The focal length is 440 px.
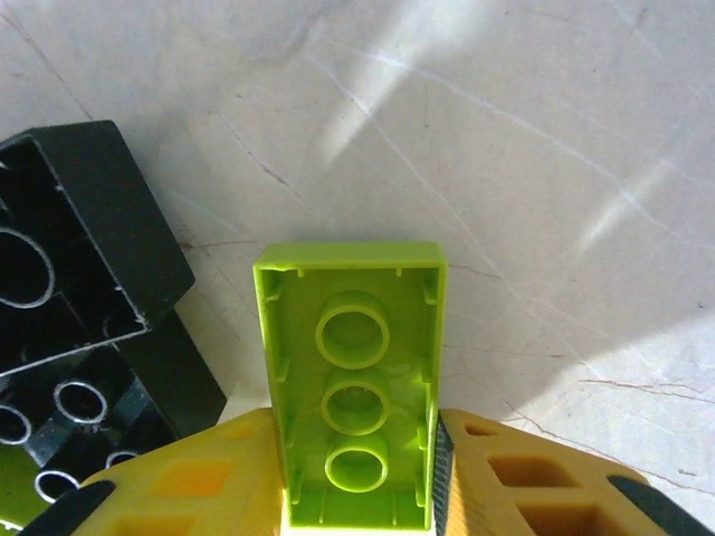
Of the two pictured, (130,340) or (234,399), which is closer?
(130,340)

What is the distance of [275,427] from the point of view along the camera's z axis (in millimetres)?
84

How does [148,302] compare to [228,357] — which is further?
[228,357]

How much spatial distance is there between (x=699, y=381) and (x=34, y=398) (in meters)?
0.131

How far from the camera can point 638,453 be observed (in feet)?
0.335

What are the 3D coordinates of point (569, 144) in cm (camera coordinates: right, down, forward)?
(3.8, -2.2, 7.6)

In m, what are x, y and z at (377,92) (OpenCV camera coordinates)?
(0.004, -0.030, 0.074)

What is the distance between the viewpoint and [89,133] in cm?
6.7

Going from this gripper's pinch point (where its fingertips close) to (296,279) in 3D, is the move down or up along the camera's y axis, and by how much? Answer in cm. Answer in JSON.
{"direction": "up", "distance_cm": 3.3}

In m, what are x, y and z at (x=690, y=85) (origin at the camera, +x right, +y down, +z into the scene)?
(0.055, -0.030, 0.071)

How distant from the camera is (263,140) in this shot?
3.08 inches

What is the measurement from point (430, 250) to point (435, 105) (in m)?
0.025

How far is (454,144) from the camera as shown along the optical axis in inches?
3.02

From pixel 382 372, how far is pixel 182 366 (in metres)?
0.040

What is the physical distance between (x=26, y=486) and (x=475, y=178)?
113 millimetres

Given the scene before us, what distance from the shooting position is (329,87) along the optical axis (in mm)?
74

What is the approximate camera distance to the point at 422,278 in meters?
0.077

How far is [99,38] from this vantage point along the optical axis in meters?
0.073

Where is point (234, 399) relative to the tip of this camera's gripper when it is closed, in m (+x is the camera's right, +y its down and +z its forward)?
(-0.029, -0.005, 0.009)

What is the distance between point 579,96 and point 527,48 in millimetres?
12

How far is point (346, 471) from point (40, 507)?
6.5 cm

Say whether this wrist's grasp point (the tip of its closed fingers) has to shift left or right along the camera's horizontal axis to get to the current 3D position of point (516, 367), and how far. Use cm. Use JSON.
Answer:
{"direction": "right", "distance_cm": 3.4}

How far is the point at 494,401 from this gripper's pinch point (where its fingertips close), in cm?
3.1

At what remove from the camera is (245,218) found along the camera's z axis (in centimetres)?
8.4
